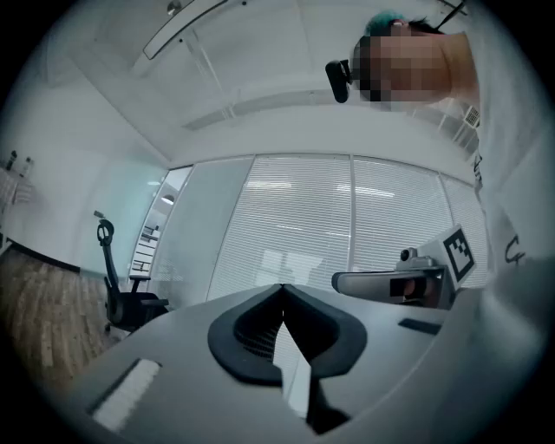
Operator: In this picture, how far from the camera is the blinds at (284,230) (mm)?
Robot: The blinds at (284,230) sits about 1088 millimeters away.
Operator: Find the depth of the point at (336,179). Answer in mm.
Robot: 1145 millimeters or so.
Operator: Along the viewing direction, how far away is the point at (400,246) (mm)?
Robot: Estimated at 803 millimeters.
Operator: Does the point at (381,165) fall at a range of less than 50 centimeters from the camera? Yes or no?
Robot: No.
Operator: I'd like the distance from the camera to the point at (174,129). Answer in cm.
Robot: The depth is 201.1 centimeters.
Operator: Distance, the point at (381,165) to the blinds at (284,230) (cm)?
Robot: Straight line: 119.4 centimeters.
